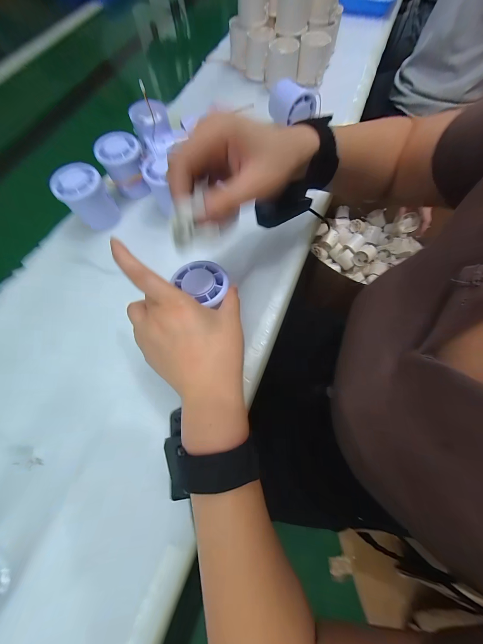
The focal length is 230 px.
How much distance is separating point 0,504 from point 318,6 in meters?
0.798

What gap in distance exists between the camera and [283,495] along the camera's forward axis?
374 millimetres

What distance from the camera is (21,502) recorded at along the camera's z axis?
20.2 cm

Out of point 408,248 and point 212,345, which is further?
point 408,248

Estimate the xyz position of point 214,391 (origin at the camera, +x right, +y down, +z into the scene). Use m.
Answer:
(-0.018, 0.046, 0.152)

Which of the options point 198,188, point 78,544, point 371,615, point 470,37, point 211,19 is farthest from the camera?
point 211,19

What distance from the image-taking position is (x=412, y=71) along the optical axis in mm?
629

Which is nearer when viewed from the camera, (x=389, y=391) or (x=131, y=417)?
(x=389, y=391)

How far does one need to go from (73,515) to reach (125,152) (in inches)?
15.58

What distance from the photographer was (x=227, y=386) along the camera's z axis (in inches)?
6.06

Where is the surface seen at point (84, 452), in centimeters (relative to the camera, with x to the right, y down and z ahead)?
(-15.3, 12.7, 22.1)

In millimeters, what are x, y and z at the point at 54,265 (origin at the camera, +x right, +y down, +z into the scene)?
(-242, -74, 294)

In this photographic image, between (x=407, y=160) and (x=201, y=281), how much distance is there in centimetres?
25.1

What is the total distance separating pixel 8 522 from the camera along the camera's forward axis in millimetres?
196

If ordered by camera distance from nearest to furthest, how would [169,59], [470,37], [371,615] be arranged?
[470,37], [371,615], [169,59]

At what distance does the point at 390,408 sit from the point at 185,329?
15.2 cm

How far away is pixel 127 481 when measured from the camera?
0.209m

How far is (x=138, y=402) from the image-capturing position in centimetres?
24.1

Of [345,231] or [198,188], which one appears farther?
[345,231]

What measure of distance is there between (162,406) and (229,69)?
0.617 m

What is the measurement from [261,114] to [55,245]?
1.441ft

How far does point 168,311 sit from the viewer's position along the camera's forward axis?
160 millimetres

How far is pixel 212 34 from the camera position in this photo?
0.884 metres
